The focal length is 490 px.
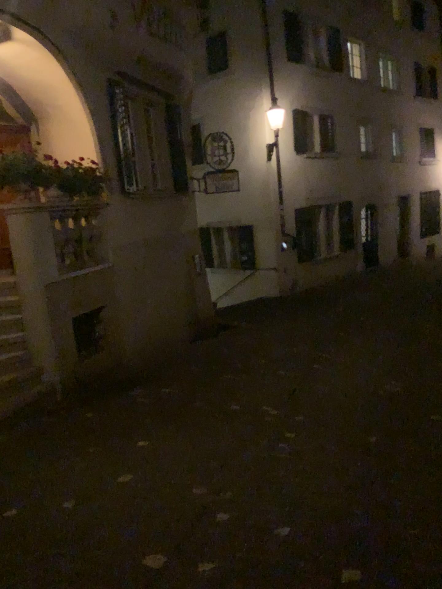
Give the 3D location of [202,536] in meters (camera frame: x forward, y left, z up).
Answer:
(2.87, 0.10, -1.46)

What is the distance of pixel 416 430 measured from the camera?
4258 mm

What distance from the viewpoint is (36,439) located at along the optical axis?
4.39m

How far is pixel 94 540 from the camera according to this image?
286cm

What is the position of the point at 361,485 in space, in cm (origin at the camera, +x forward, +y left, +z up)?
(335, -97, -136)

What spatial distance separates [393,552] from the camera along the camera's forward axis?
2.60 m

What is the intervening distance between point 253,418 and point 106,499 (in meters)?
1.89

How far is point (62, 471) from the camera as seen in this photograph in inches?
148

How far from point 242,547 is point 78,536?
0.99m

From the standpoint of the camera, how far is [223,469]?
377cm

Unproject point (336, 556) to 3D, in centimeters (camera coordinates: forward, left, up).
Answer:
(258, -62, -143)

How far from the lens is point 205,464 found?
3.86m

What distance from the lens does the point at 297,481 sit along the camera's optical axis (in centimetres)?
348

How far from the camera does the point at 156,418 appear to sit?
4.92 meters
